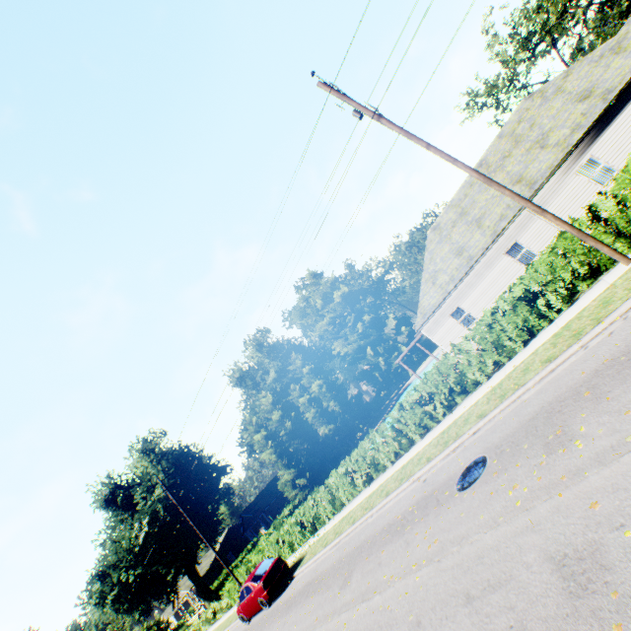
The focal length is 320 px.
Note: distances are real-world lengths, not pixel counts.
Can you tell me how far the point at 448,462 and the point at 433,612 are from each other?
499cm

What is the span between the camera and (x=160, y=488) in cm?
3931

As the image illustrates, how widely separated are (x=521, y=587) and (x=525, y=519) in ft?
3.75

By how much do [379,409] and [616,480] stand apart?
178ft

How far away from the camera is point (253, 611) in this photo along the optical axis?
56.4 feet

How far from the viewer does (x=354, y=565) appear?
10.3 meters

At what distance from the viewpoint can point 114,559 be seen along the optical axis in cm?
3575

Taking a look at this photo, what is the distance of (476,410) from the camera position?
10.8 meters

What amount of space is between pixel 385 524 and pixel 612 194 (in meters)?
12.9

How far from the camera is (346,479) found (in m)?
18.5

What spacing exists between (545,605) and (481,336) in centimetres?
1024

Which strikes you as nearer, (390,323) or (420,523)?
(420,523)

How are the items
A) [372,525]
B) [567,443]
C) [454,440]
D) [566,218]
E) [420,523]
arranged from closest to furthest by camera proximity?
[567,443] → [420,523] → [454,440] → [372,525] → [566,218]

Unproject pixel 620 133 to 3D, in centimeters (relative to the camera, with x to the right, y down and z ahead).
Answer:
(1481, -883, 1531)

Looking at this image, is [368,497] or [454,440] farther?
[368,497]

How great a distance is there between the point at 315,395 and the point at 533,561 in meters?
42.4

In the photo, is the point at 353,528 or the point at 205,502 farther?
the point at 205,502

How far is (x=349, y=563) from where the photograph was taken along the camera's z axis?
1086cm

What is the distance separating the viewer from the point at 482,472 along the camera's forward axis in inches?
297

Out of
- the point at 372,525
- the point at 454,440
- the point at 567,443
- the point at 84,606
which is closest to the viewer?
the point at 567,443

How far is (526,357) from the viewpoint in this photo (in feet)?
34.1

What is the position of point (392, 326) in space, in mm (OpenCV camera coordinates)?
(11898, 1743, 48500)

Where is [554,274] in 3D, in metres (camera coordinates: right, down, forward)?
(7.94, -1.36, 10.48)
